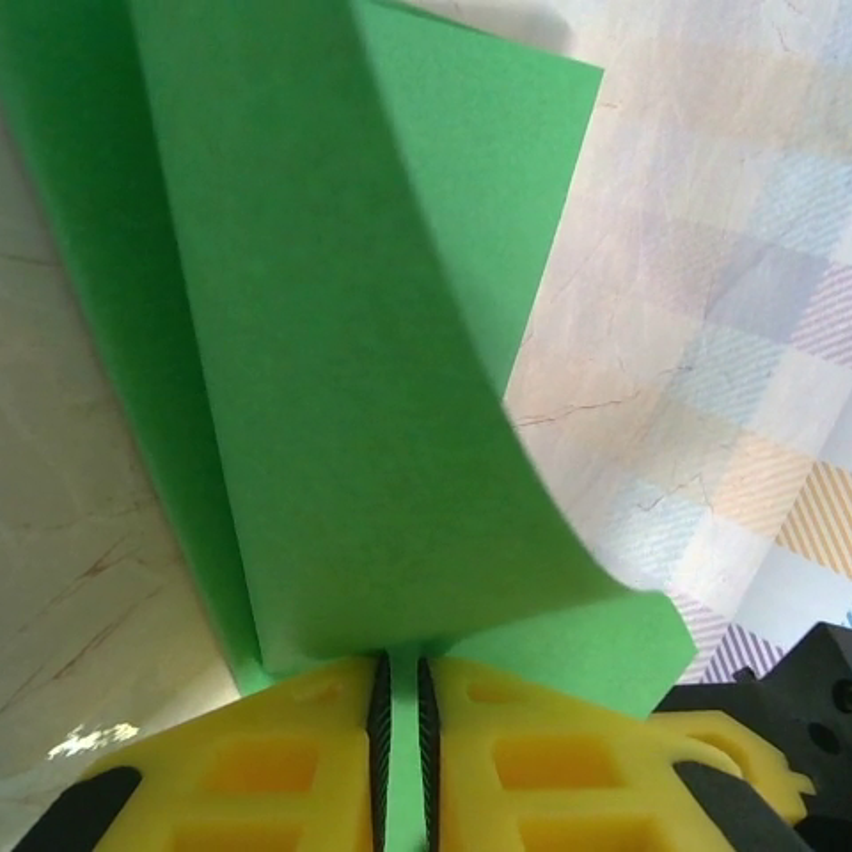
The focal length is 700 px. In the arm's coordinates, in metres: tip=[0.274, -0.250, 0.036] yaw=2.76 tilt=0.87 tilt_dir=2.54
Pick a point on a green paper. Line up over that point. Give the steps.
Green paper: pixel (355, 355)
Going straight down, the gripper lands at: (397, 687)
Gap right in the image ≈ 0.001 m
Gap up in the image ≈ 0.048 m
Image right, in the arm's axes = (cos(yaw), sin(yaw)) = (cos(2.76), sin(2.76)) = (-0.928, 0.372)
Image up, in the arm's axes = (-sin(yaw), cos(yaw)) = (-0.372, -0.928)
Move = gap right * image right + gap up * image up = 0.001 * (-0.928, 0.372) + 0.048 * (-0.372, -0.928) = (-0.019, -0.044) m
Target = tip + move = (0.274, -0.250) + (-0.019, -0.044) = (0.255, -0.294) m
Distance to move = sqrt((-0.019)^2 + (-0.044)^2) = 0.048 m
Lined up already (within 0.02 m)? 0.048 >= 0.02, so no
